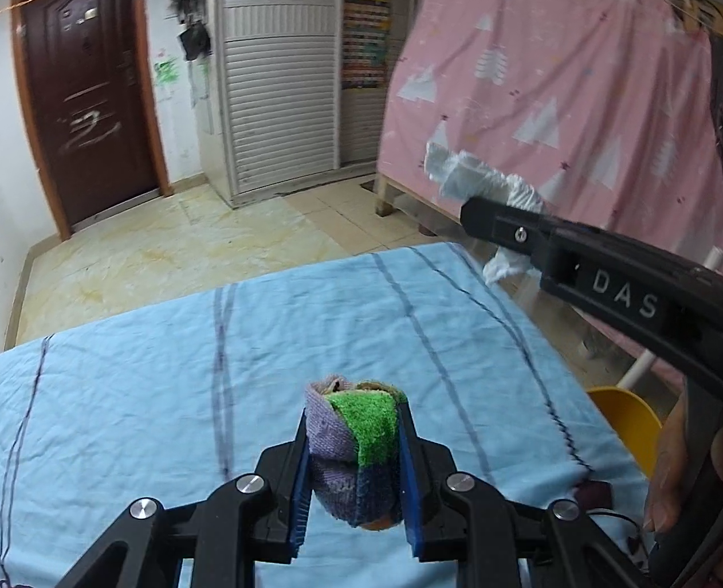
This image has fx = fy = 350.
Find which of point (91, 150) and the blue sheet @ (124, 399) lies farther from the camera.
point (91, 150)
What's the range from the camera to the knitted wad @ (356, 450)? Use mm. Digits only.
95
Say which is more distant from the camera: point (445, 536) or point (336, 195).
point (336, 195)
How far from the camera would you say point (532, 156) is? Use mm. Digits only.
1179
